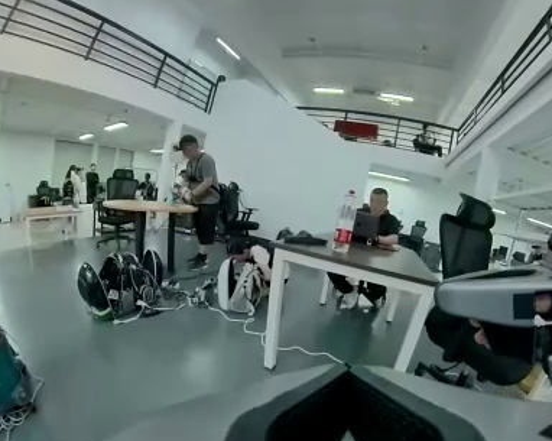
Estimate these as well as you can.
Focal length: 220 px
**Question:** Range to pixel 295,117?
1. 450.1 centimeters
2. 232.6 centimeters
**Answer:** 1

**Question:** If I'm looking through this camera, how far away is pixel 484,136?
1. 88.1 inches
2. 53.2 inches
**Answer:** 1

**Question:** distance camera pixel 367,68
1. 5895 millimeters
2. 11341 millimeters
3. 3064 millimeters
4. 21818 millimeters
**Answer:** 1

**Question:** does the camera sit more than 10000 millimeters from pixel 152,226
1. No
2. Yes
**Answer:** 1

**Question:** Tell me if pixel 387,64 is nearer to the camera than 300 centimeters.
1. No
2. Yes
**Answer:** 1

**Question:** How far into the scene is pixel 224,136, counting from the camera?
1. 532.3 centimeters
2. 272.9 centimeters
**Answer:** 1

